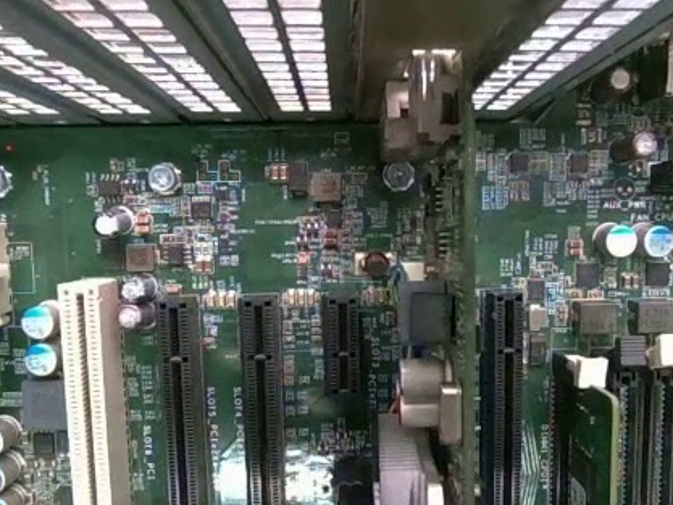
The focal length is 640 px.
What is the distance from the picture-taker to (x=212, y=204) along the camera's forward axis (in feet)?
0.533

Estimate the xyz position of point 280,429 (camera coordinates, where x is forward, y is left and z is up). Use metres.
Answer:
(0.164, 0.015, -0.046)

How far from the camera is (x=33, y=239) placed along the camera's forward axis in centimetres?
16.3

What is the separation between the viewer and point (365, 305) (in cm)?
16.3

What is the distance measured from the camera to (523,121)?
0.162 meters

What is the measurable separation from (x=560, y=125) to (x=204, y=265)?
97 mm

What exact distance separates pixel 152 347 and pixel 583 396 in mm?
107

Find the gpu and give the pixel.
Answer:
[446, 428]

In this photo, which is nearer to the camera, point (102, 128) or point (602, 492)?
point (602, 492)

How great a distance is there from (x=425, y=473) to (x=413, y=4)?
0.081 metres

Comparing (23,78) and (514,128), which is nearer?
(23,78)

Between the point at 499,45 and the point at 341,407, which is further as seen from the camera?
the point at 341,407

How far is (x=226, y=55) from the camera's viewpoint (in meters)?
0.101

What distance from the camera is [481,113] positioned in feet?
0.501

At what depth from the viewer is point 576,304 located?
160 millimetres

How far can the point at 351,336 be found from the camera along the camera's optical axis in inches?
6.20

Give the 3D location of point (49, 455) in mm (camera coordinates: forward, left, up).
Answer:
(164, 74, -52)

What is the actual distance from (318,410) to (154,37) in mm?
104
